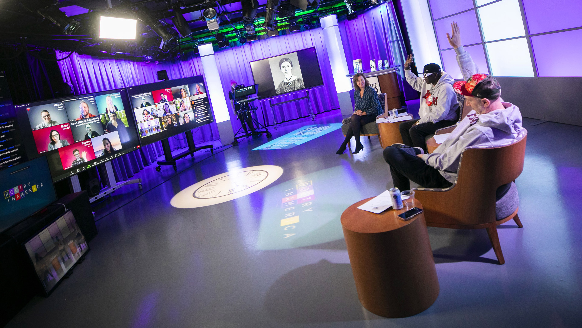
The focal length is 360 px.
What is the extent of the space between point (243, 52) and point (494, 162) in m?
10.4

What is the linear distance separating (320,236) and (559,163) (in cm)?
236

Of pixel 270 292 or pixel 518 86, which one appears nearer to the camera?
pixel 270 292

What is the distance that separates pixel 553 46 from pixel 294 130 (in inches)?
239

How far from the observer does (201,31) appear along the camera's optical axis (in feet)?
31.2

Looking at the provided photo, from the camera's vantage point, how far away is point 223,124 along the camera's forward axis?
952 cm

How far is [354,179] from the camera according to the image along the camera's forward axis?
427 cm

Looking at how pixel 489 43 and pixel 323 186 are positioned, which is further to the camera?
pixel 489 43

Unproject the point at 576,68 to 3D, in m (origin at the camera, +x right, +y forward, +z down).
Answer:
(3.36, 4.20, -1.12)

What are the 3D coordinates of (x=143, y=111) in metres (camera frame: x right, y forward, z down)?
(-2.86, 6.92, -1.01)

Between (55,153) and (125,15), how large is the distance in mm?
2450

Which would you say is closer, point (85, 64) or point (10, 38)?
point (10, 38)

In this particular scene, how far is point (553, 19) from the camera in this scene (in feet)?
14.2

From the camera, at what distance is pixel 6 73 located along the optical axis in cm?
538

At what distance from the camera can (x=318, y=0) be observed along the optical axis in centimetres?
823

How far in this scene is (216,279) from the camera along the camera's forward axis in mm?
2707

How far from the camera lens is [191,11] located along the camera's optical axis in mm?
7309

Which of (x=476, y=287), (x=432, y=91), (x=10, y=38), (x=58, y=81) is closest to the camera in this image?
(x=476, y=287)

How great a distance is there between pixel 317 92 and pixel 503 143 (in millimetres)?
9865

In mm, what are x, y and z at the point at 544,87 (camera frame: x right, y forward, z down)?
(3358, 4738, -1020)

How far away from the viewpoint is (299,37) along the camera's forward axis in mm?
11562

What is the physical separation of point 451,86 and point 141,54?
24.2ft

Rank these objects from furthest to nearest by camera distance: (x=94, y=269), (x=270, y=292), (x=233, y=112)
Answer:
(x=233, y=112) > (x=94, y=269) > (x=270, y=292)
